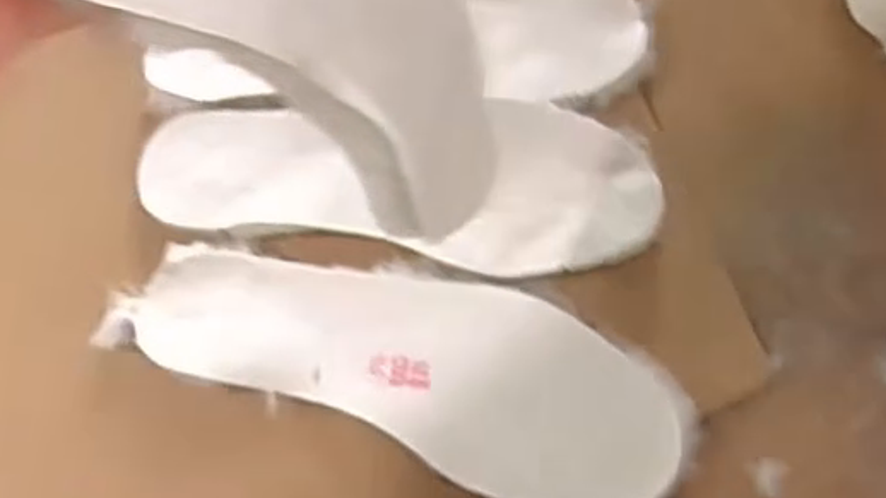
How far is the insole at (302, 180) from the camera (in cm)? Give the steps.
Opposite edges: (137, 193), (665, 193)
True size ~ 27.7 cm
Size in the image = 665 - 137 = 528 px
Focal length ~ 1040 px
Depth = focal length * true size / size in the image = 1040 * 27.7 / 528 = 54.6 cm
